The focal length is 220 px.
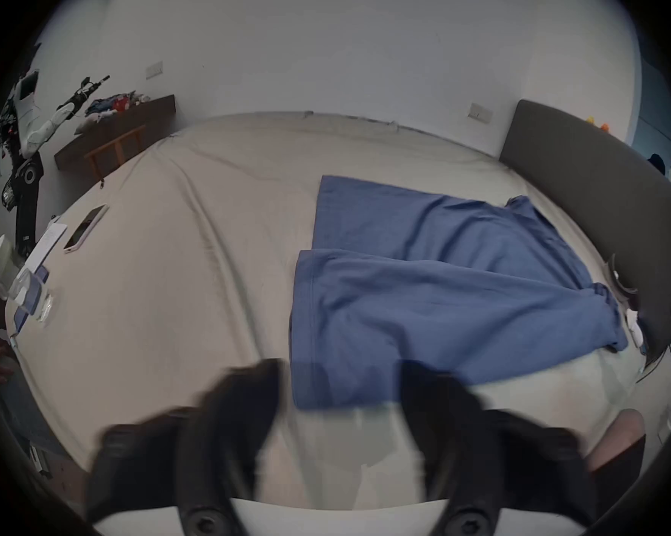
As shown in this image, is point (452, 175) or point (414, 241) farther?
point (452, 175)

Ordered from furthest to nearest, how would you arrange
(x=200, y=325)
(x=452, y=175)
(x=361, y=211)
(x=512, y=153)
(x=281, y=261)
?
(x=512, y=153) > (x=452, y=175) > (x=361, y=211) > (x=281, y=261) > (x=200, y=325)

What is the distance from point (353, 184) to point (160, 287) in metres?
0.353

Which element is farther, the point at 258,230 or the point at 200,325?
the point at 258,230

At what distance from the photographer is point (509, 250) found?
0.307 metres

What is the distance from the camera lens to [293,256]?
24.6cm

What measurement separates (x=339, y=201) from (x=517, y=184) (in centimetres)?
89.2

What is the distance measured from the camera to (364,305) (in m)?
0.199

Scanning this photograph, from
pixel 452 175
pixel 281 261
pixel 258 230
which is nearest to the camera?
pixel 281 261

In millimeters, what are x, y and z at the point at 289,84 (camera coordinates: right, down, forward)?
(-269, -1036, 914)

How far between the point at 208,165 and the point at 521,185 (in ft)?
3.837

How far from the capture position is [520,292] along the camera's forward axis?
222 millimetres

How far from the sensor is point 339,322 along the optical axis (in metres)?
0.186

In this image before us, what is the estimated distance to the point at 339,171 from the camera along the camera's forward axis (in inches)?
16.81

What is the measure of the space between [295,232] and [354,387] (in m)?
0.198

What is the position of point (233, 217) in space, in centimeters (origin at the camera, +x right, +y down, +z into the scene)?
(-14.9, -7.3, 28.7)

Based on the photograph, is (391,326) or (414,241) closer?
(391,326)

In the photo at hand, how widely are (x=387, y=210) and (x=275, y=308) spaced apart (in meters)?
0.238

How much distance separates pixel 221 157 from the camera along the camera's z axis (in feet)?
1.499

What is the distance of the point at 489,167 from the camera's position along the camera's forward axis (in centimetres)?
75.5

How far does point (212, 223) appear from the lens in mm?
274

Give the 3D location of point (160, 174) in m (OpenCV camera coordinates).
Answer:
(-0.448, -0.237, 0.398)

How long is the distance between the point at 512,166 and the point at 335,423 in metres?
1.564
